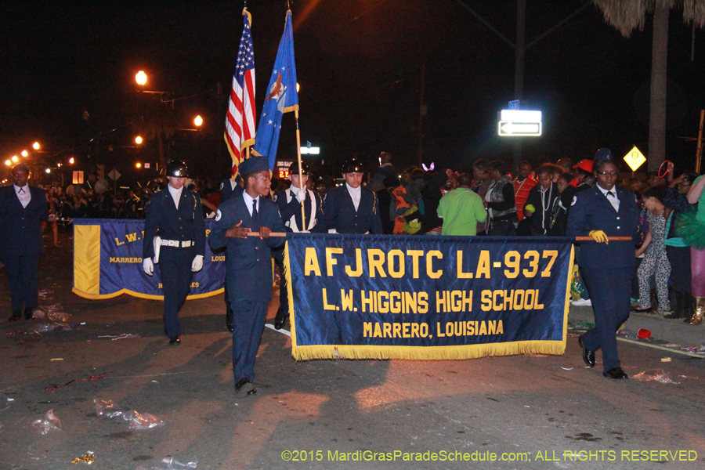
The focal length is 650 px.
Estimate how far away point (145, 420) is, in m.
5.012
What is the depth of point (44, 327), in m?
8.496
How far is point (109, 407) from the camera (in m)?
5.266
